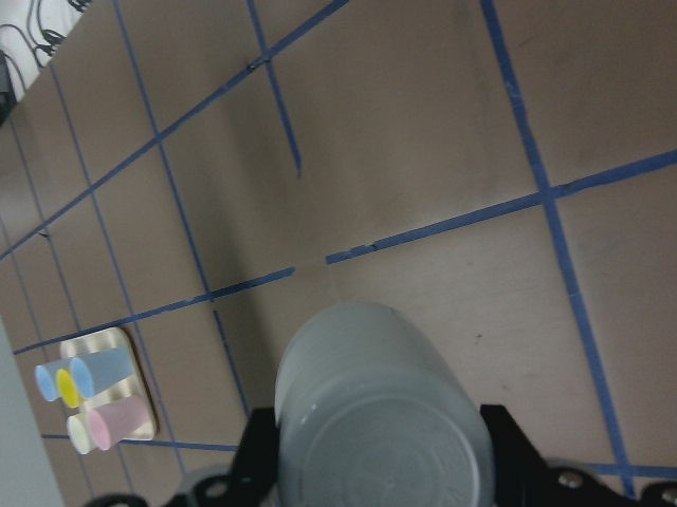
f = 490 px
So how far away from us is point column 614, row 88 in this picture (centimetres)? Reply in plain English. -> Close to 35.3 cm.
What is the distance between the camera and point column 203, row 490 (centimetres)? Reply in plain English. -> Looks like 10.7 cm.
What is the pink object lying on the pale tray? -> It is a pink plastic cup lying on its side.
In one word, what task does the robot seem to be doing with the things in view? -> Sorting
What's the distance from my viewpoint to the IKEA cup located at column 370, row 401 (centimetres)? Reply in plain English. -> Maybe 12.8 cm.
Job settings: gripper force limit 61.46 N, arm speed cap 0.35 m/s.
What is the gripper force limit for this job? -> The gripper force limit is 61.46 N.
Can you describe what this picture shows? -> A gripper at the bottom edge has a whitish rounded object in front of it, above a tan surface marked with a grid of blue lines, with colored cups on a pale tray at the left.
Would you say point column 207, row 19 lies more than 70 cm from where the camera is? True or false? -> false
